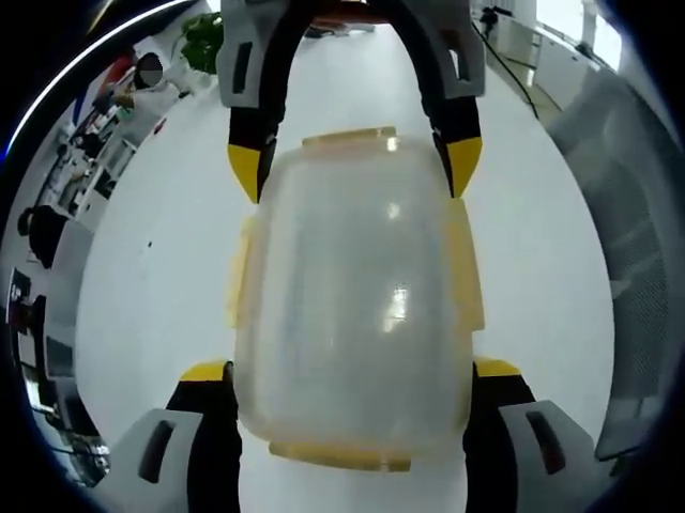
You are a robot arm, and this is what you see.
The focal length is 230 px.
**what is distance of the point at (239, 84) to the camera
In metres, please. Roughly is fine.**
0.08 m

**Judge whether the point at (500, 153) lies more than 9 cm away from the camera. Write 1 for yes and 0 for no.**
1

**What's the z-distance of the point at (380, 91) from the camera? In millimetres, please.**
263 mm

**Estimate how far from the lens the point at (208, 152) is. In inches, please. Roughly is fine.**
12 in

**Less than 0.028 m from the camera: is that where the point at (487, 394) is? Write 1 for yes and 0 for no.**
0

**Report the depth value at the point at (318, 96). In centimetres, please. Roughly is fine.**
29 cm

